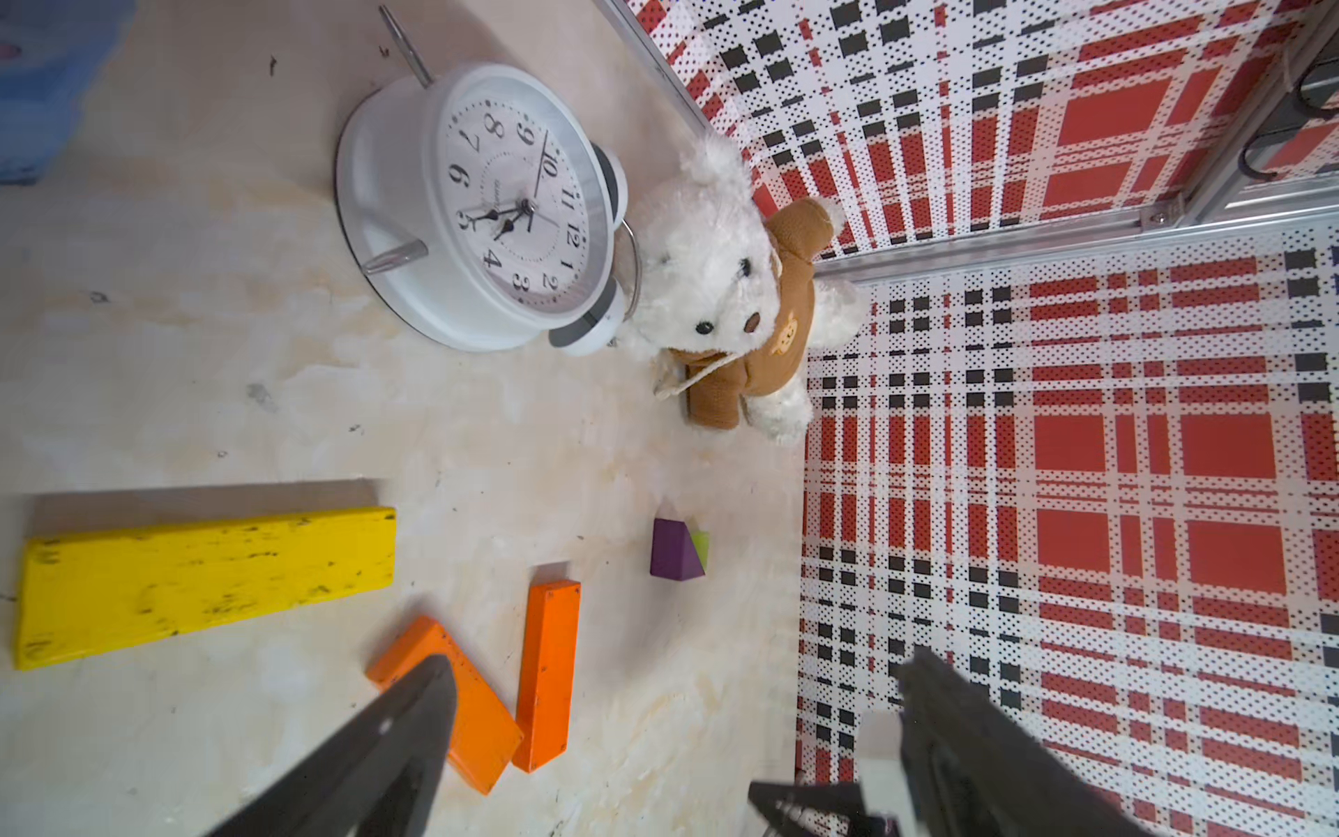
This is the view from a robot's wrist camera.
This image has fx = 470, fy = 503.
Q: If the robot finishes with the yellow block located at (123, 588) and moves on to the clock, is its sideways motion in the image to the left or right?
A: right
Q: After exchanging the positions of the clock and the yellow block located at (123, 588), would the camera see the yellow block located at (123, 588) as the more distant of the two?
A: yes
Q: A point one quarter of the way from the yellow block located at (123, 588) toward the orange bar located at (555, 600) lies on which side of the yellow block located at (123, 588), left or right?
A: right
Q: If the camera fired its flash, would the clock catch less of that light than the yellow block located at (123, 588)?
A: yes
